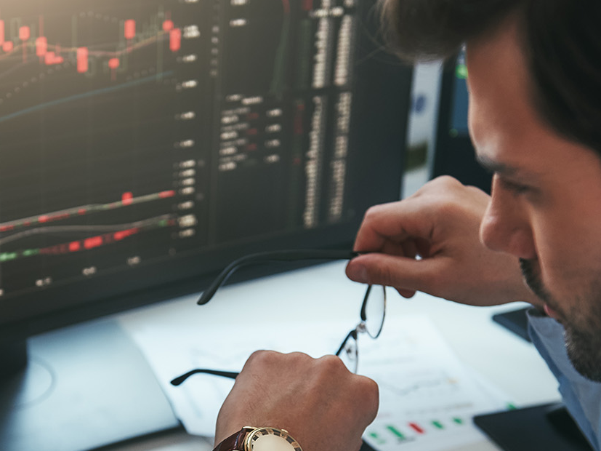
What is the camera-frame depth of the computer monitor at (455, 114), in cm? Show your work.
Opposite edges: (462, 52), (451, 176)
Actual size across the view ≈ 17.2 cm
Apparent size = √((462 - 451)² + (176 - 52)²) = 124 px
Focal length ≈ 980 px
Distance = focal length × actual size / apparent size = 980 × 17.2 / 124 = 135.9 cm
